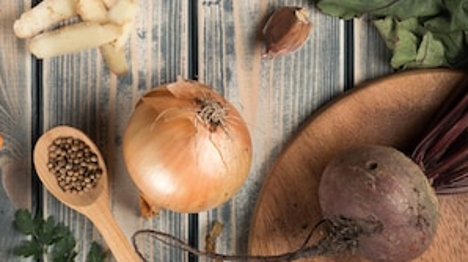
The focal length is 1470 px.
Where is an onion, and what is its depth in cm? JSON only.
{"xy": [186, 148], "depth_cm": 87.0}
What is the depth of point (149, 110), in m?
0.887
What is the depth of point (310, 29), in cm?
91.9
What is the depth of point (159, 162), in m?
0.875
